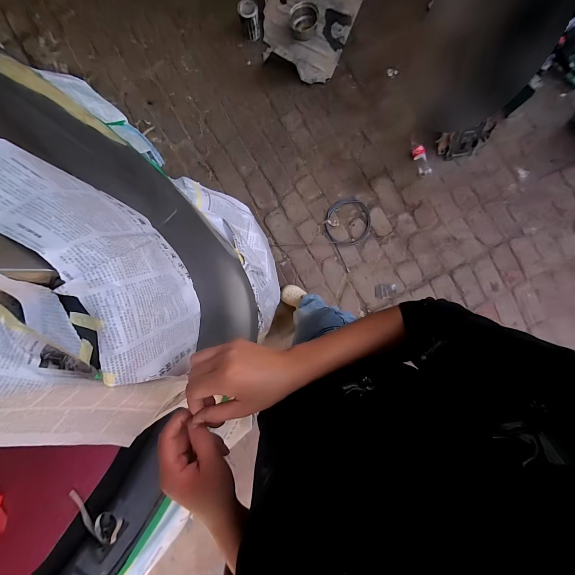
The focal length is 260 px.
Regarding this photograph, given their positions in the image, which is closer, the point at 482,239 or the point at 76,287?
the point at 76,287

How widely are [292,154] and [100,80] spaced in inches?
46.71

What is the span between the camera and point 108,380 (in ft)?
0.898

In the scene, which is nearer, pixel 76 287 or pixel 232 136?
pixel 76 287

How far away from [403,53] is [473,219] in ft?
4.992

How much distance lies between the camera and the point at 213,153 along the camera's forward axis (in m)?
1.472

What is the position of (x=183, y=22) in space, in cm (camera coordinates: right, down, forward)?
(-59.2, -150.4, 148.0)

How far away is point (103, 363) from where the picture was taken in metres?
0.271

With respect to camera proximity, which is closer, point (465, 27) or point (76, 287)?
point (76, 287)

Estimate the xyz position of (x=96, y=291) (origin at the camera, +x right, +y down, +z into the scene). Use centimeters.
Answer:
(-19.7, 0.4, 26.9)

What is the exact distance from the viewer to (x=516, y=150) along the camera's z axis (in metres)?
1.404

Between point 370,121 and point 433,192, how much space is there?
1.708 feet

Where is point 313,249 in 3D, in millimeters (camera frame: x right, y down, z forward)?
(144, -212, 1437)

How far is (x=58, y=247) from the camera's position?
254 millimetres

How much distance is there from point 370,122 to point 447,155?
456 millimetres

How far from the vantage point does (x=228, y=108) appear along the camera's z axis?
1458 millimetres

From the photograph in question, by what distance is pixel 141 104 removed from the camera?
1.480 metres

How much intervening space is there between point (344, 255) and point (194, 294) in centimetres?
114.8

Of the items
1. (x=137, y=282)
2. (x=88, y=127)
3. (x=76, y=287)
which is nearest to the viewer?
(x=76, y=287)

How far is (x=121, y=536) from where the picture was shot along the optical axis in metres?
0.712

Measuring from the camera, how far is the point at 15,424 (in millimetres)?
338

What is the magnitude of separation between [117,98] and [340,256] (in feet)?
5.144

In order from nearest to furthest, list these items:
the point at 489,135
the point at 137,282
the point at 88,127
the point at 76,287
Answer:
the point at 76,287, the point at 137,282, the point at 88,127, the point at 489,135
